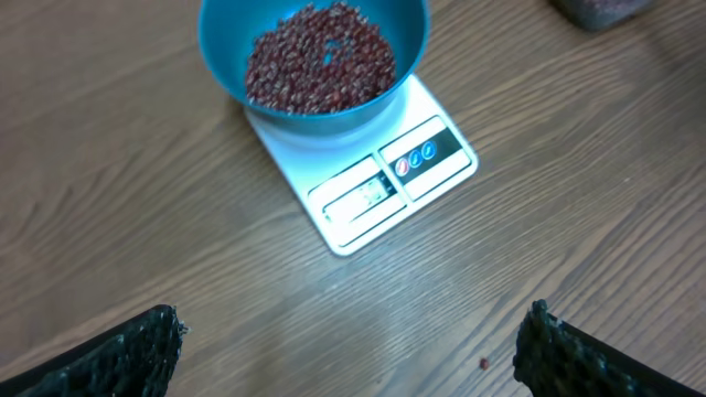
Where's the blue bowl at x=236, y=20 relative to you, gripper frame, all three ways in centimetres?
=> 9.8 to the left, 7.6 up and 26.1 forward
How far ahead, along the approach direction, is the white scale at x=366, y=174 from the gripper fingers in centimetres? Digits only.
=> 21.9
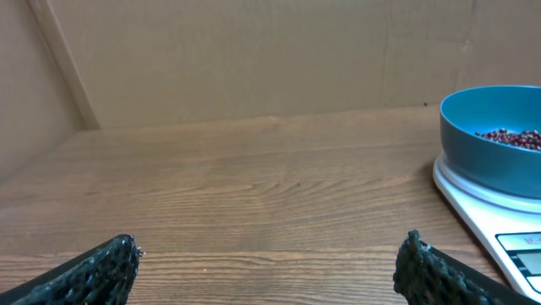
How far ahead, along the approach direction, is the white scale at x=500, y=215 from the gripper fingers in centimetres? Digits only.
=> 15.0
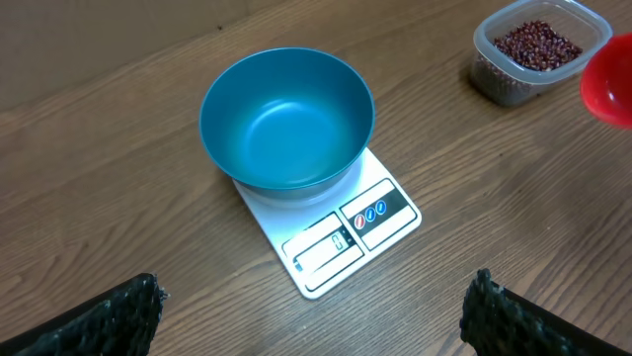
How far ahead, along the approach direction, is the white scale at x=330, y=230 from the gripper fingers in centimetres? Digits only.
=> 20.8
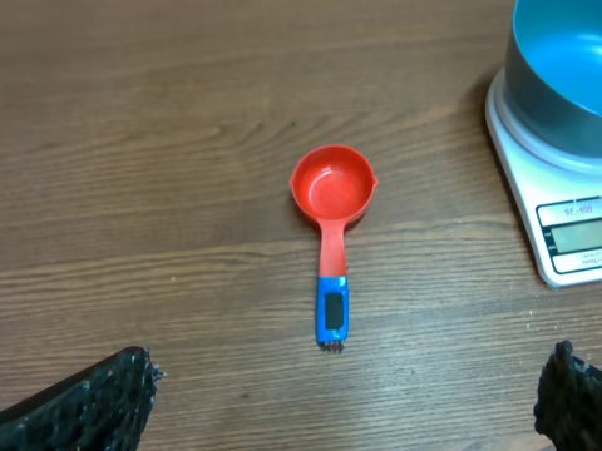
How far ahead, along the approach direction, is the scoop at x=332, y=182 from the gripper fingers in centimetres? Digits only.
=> 24.9
